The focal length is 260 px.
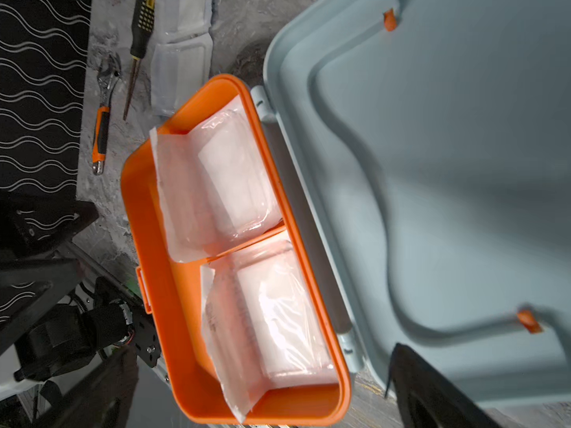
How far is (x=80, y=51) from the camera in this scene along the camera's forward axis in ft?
1.734

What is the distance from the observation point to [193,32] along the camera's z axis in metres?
0.347

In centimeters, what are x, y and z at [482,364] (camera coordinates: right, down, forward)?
(10.0, 7.2, 14.4)

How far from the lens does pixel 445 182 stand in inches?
6.19

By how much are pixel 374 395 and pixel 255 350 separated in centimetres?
14.6

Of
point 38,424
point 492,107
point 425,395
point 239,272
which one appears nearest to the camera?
point 38,424

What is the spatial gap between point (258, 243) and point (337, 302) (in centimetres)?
6.6

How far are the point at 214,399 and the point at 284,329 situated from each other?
9.6 cm

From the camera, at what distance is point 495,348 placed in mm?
142

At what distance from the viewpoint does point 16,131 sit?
485 mm

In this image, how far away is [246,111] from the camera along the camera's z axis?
0.167 meters

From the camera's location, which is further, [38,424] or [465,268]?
[465,268]

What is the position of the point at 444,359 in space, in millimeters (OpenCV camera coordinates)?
(85, 73, 150)

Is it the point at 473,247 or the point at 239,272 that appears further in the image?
the point at 239,272

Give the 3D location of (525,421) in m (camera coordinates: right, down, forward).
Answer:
(0.183, 0.148, 0.218)

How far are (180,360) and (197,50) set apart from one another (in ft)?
1.144

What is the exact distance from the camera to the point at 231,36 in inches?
12.66

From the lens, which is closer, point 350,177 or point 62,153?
point 350,177

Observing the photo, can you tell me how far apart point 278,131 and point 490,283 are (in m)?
0.141

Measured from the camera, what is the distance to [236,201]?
19.7cm

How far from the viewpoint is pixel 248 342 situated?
0.201 meters

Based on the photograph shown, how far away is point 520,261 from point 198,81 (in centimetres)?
36.5

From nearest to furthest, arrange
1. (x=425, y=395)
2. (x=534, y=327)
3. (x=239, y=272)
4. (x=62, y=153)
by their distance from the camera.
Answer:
1. (x=425, y=395)
2. (x=534, y=327)
3. (x=239, y=272)
4. (x=62, y=153)
